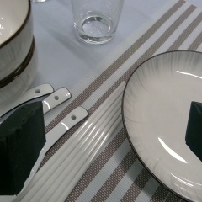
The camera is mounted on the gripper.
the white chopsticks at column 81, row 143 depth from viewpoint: 0.20 meters
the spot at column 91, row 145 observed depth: 0.20 meters
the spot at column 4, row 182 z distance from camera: 0.07 meters
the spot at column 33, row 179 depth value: 0.18 meters
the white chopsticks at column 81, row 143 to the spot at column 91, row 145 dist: 0.01 meters
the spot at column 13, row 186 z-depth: 0.07 meters
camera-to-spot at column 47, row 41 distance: 0.27 meters
